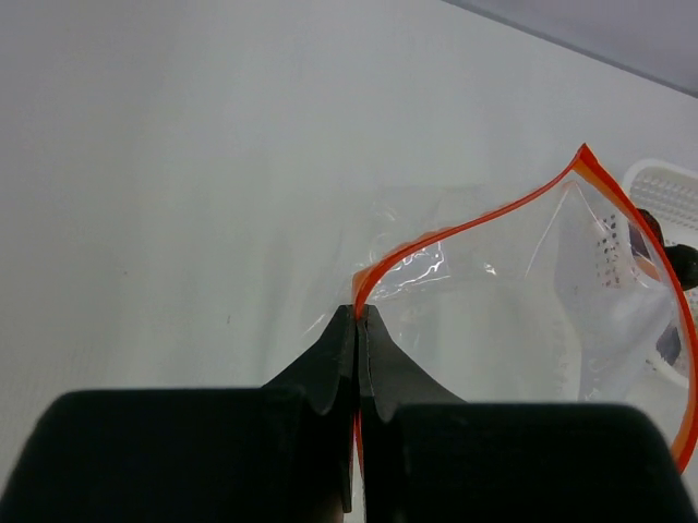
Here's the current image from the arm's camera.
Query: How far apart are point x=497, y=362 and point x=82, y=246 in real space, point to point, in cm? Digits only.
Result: 37.7
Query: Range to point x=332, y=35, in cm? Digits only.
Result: 46.2
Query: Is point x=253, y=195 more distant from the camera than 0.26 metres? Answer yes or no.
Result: Yes.
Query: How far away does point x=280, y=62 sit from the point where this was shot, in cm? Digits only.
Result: 42.9
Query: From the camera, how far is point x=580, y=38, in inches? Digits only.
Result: 24.4
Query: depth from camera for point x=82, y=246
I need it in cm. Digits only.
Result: 32.1
